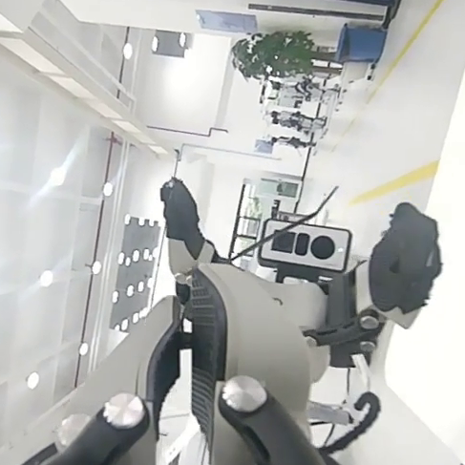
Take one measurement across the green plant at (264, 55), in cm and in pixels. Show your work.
Real size: about 102.3 cm
Opposite edges: (232, 59), (316, 50)
Apparent size = sqrt((316 - 232)^2 + (59 - 50)^2) = 84 px
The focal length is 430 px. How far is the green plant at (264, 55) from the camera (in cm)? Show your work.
Distance from the camera = focal length * real size / apparent size = 430 * 102.3 / 84 = 523.7 cm
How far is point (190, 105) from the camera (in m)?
7.402
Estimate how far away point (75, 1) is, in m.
4.861
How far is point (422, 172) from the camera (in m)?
2.757
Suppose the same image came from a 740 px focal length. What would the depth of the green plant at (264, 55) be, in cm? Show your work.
Distance from the camera = focal length * real size / apparent size = 740 * 102.3 / 84 = 901.2 cm
